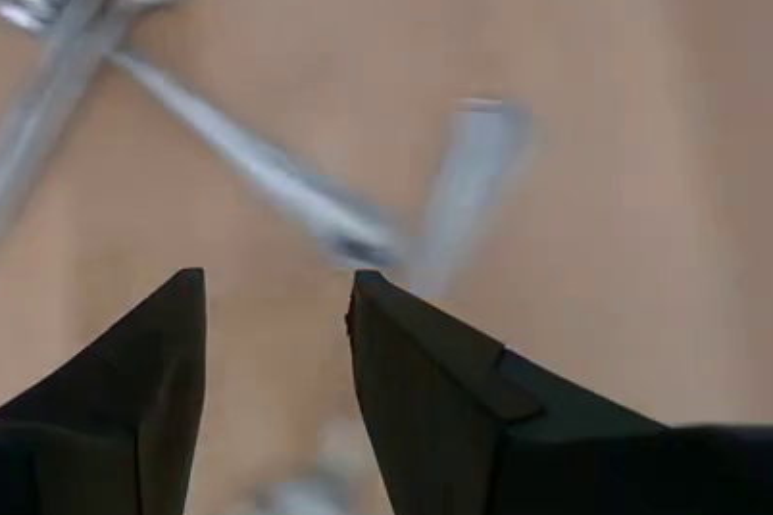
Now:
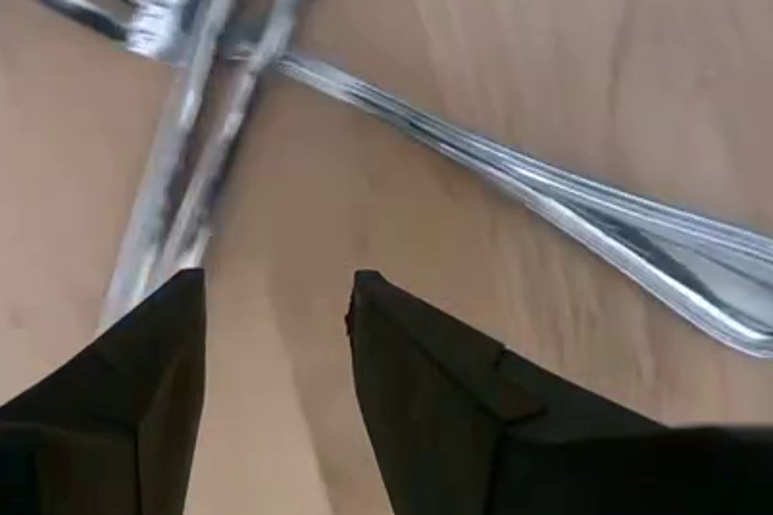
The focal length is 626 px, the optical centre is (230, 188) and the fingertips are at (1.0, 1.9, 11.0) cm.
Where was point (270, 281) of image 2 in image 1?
[72, 202]
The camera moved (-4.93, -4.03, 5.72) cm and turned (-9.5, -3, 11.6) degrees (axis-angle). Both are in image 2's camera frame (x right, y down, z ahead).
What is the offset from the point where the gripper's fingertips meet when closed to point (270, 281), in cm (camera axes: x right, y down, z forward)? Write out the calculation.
In image 1: (72, 202)
Lens distortion: small
Without the rotation = (72, 202) rotated by (9.5, 3, -11.6) degrees = (101, 127)
Parallax in x = 101 - 270 = -169 px
Pixels from centre = 101 - 230 = -129 px
Depth = (focal length · move right - pixels from centre · move ahead) / parallax = (626 · (-4.93) - (-129) · 5.72) / (-169) = (-3086.18 - (-737.88)) / (-169) = -2348.3 / (-169) = 13.9 cm
Right of the camera = (x - centre x) · depth / focal length = (270 - 230) · 13.9 / 626 = 0.9 cm
Down from the camera = (y - centre y) · depth / focal length = (281 - 188) · 13.9 / 626 = 2.1 cm
From the fingertips = (right, down, depth) - fingertips = (0.9, 2.1, 13.9) - (1.0, 1.9, 11.0) = (-0.1, 0.2, 2.9) cm
Would the fingertips close on that exact spot? no
